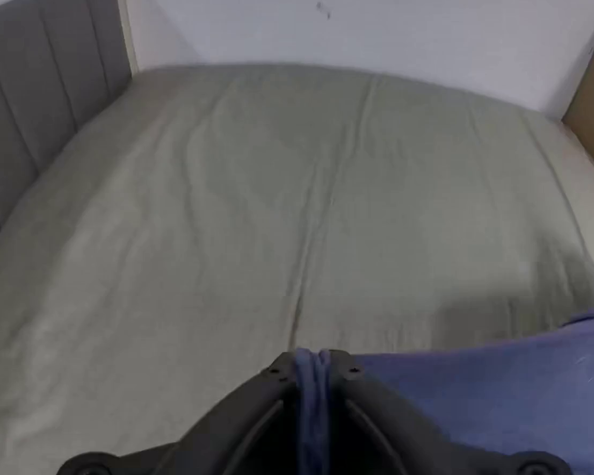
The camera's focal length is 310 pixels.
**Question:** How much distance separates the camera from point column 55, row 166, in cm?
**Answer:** Roughly 49.4cm.

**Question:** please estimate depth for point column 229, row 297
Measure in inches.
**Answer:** Roughly 13.3in.

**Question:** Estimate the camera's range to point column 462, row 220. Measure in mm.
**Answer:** Roughly 424mm.

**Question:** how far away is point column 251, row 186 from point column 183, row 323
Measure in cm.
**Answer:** Roughly 22.7cm.

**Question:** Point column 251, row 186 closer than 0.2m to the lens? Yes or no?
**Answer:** No.

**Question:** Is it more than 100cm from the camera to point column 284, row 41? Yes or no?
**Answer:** No.

